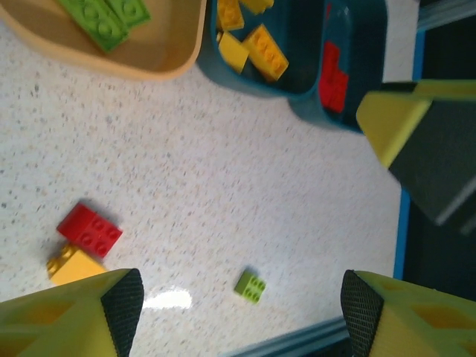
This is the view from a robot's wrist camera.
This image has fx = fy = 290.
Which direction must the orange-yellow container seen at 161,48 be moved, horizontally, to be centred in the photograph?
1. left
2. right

2. right

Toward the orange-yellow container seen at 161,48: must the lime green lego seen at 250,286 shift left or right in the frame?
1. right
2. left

2. left

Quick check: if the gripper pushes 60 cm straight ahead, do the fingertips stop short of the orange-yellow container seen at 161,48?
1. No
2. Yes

1. No

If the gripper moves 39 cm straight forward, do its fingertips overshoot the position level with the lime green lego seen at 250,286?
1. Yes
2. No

1. Yes

